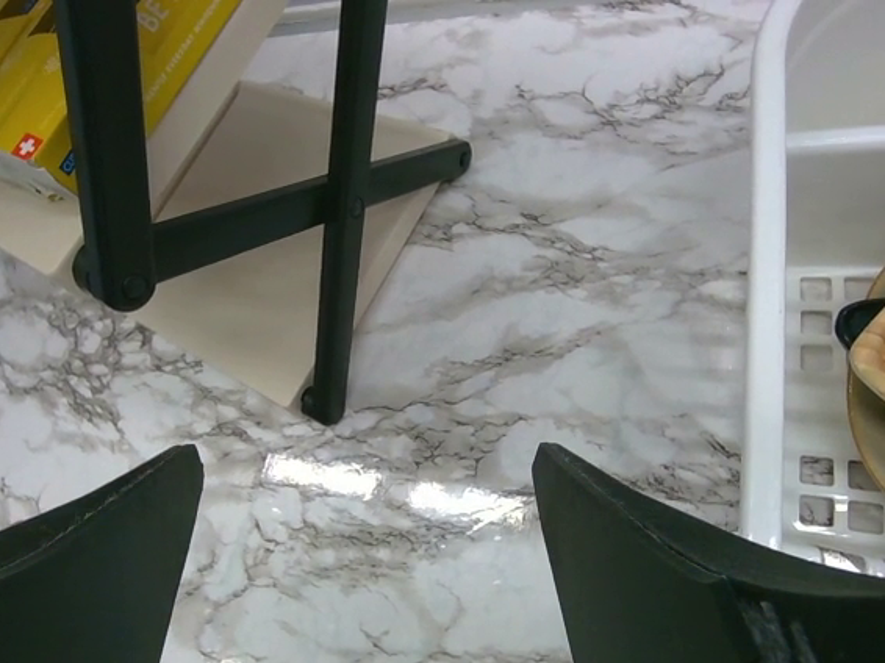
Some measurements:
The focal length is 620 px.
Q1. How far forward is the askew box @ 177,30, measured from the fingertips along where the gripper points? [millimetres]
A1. around 198 millimetres

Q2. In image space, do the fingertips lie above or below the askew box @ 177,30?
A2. below

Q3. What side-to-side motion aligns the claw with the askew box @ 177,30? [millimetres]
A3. left: 82 millimetres

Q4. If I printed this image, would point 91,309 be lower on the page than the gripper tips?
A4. no

